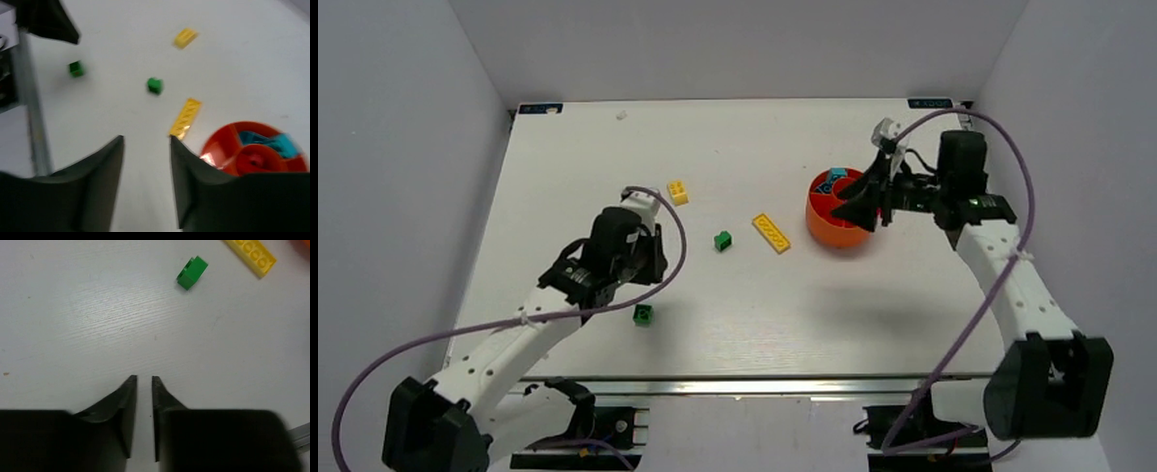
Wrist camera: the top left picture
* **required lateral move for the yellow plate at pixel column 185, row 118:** right
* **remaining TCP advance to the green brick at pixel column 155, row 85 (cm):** 24
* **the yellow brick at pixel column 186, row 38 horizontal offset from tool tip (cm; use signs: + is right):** 8
